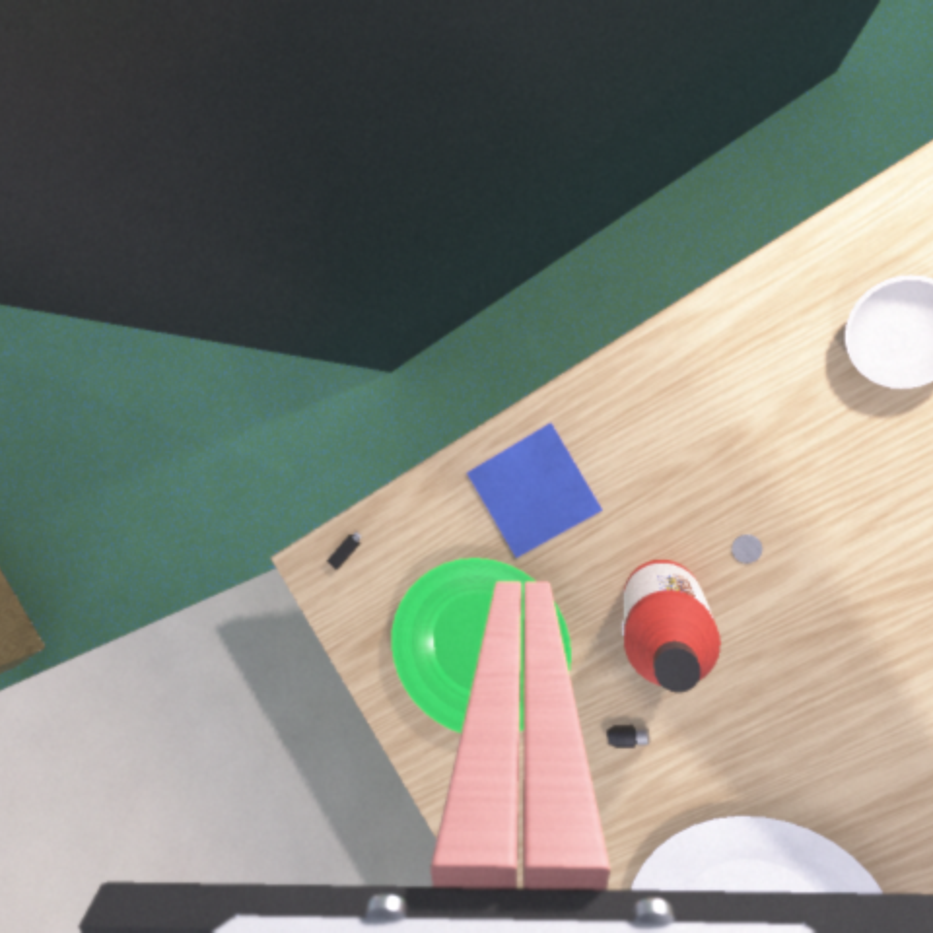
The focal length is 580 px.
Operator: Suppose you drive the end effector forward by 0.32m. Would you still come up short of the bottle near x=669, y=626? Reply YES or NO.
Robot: NO.
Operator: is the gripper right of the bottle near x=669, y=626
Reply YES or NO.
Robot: NO.
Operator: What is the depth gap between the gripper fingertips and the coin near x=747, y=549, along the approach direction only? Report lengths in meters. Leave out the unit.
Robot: 0.30
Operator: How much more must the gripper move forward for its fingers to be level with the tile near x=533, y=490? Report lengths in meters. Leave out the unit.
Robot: 0.35
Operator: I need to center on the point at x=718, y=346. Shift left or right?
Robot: right
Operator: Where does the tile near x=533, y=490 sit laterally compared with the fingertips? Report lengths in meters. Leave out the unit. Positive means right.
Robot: 0.01
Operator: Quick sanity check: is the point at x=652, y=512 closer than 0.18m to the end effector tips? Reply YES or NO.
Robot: NO.
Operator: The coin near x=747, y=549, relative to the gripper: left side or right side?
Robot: right
